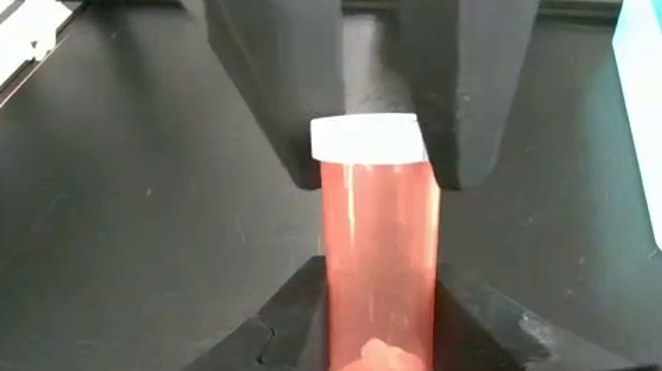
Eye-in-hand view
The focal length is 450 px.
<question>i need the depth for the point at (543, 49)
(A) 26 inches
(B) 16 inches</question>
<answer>(B) 16 inches</answer>
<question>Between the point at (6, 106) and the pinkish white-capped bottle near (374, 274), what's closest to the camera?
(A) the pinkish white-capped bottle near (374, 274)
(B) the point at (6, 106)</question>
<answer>(A) the pinkish white-capped bottle near (374, 274)</answer>
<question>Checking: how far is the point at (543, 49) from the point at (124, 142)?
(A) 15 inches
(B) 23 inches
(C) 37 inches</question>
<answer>(A) 15 inches</answer>
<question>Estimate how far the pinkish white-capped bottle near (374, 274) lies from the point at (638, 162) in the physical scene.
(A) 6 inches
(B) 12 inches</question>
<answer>(B) 12 inches</answer>
